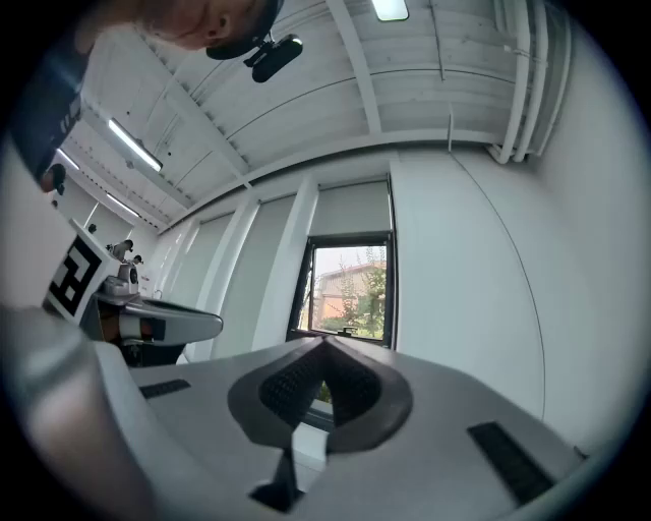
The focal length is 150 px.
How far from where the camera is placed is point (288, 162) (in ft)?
4.895

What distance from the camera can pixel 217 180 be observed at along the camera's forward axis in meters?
1.975

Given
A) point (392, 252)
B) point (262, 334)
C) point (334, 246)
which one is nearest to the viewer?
point (262, 334)

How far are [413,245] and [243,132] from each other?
2104 mm

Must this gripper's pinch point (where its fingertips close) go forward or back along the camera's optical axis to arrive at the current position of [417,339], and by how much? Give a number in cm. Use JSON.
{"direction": "forward", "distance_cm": 47.3}

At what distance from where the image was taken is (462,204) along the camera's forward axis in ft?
2.517

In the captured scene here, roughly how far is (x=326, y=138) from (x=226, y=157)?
4.052 feet

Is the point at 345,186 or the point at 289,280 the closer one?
the point at 289,280

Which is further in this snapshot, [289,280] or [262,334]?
[289,280]

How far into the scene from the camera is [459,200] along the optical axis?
785 mm

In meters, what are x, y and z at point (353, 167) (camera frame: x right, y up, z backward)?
(0.252, 0.925, -1.349)

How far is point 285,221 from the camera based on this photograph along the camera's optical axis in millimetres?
1608

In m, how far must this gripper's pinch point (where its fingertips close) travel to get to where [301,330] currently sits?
1.107

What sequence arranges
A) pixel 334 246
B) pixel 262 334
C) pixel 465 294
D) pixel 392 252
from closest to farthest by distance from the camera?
pixel 465 294, pixel 262 334, pixel 392 252, pixel 334 246

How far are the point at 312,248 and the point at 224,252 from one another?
0.987m

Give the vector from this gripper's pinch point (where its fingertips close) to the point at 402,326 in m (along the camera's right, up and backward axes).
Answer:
(0.346, -0.238, -0.521)

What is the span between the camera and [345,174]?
1433 mm

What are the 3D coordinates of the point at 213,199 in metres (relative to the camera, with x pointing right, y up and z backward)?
(-2.127, 1.154, -2.346)

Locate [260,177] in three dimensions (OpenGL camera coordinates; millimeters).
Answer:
(-921, 1168, -1865)

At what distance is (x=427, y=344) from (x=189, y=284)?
2879 millimetres

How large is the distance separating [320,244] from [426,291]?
0.948 m

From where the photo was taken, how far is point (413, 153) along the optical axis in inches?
44.15

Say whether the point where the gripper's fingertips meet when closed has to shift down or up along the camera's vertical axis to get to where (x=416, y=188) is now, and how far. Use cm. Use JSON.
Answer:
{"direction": "up", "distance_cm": 57.3}

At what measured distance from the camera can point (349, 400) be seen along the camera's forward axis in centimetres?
7.5

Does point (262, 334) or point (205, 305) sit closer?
point (262, 334)

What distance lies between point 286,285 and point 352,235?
2.099ft

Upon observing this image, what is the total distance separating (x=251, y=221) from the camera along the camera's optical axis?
72.14 inches
